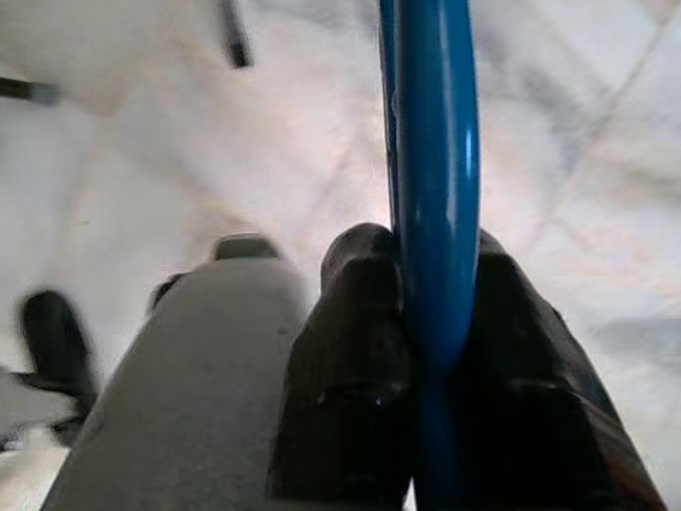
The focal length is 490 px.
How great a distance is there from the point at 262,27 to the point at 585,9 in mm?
433

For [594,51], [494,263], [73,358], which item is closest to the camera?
[494,263]

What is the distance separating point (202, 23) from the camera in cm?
59.9

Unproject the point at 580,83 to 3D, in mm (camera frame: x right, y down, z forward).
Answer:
(324, -232, 663)

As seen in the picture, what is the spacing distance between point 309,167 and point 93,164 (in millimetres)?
262

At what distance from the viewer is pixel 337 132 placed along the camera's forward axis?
2.050ft

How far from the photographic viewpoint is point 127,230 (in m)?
0.596

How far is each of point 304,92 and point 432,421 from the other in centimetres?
60.3

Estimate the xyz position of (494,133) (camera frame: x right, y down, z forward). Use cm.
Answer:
(20.4, -16.1, 65.1)

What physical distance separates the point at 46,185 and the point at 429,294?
0.646m

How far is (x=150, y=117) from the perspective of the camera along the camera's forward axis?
23.51 inches

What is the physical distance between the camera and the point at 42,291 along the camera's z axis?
1.901 feet

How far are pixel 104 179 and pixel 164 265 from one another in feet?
0.415

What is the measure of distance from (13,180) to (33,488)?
14.89 inches

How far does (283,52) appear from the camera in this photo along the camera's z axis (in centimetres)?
61.3

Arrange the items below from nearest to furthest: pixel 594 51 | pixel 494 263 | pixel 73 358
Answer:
pixel 494 263 < pixel 73 358 < pixel 594 51

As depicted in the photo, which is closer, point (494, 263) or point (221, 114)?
point (494, 263)

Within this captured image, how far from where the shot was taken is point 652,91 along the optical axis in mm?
675

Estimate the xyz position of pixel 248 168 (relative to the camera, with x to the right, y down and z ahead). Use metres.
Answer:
(-0.115, -0.108, 0.613)

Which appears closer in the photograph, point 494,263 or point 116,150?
point 494,263

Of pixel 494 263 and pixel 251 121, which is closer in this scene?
pixel 494 263

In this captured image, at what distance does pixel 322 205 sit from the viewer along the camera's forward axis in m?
0.625

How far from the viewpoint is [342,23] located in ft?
2.037
